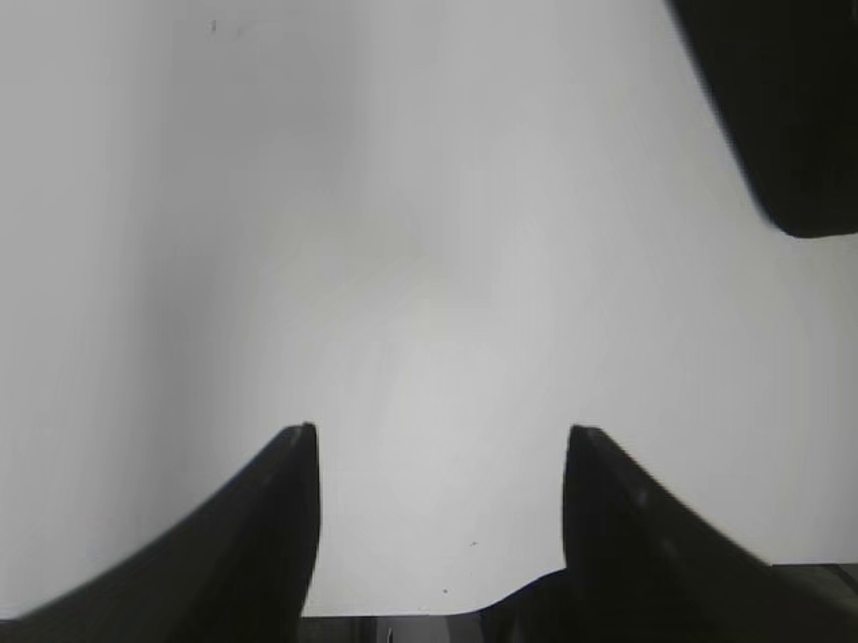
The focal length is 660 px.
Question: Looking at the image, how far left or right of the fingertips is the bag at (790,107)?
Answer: Maybe 13.4 centimetres to the right.

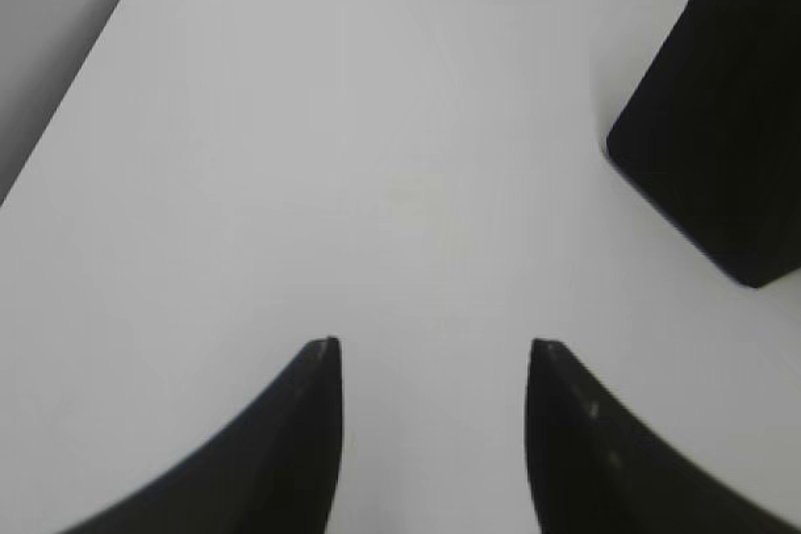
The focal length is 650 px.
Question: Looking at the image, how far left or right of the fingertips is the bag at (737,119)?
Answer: Maybe 18.7 centimetres to the right.

